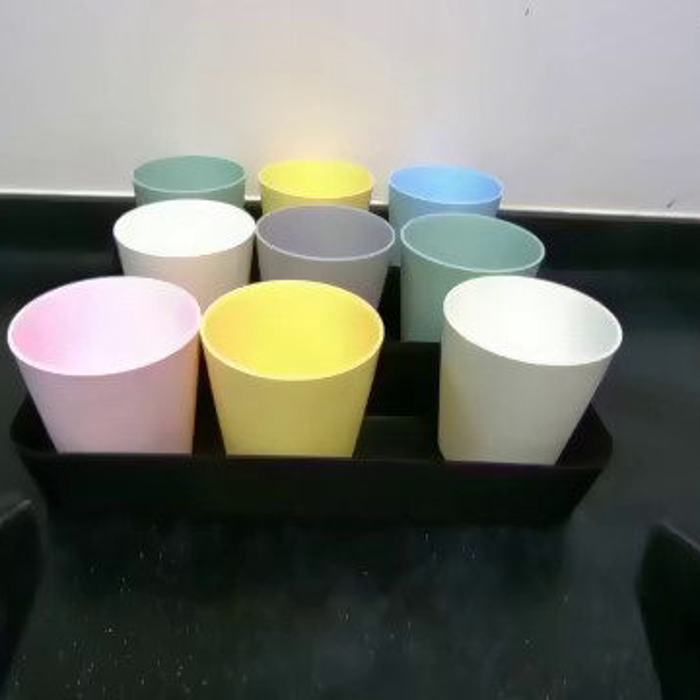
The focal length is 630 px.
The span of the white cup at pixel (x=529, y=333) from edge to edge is 6.3cm.
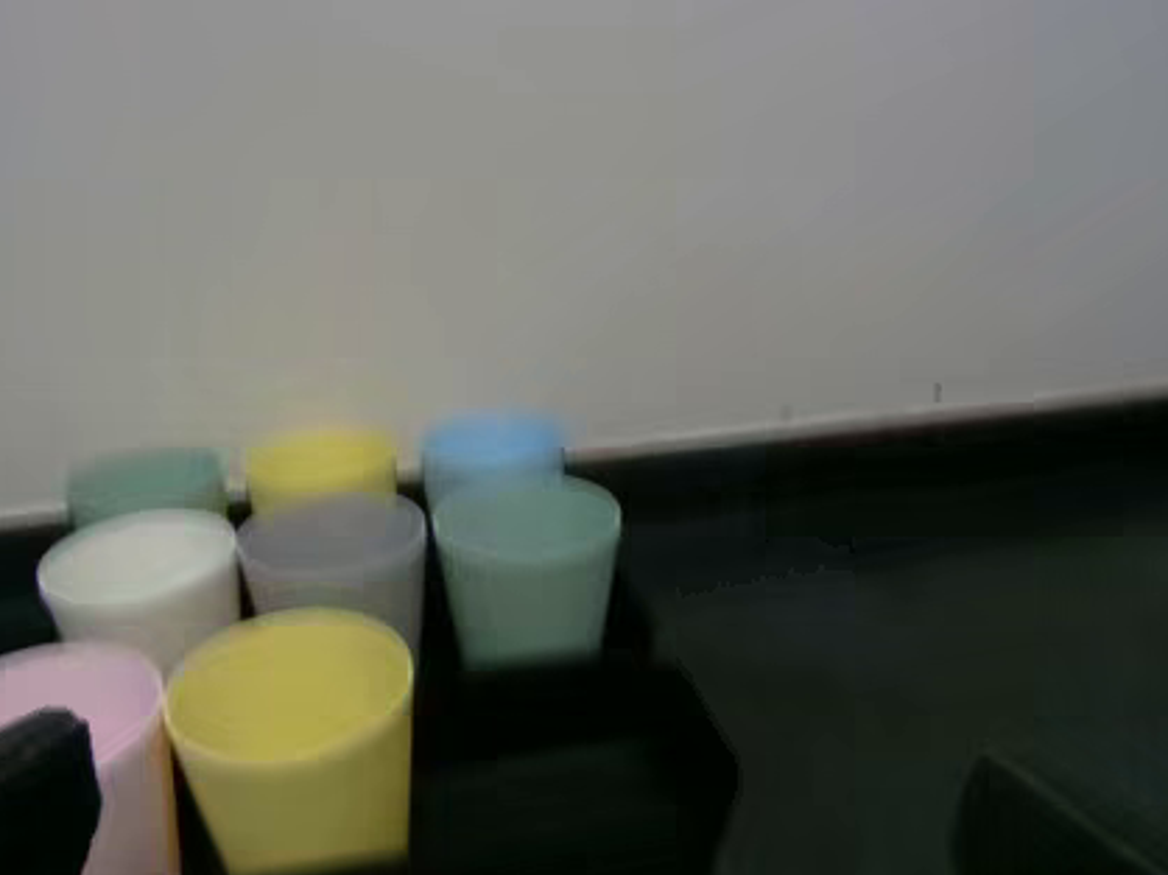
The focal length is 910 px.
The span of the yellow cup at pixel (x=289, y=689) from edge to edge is 6.6cm.
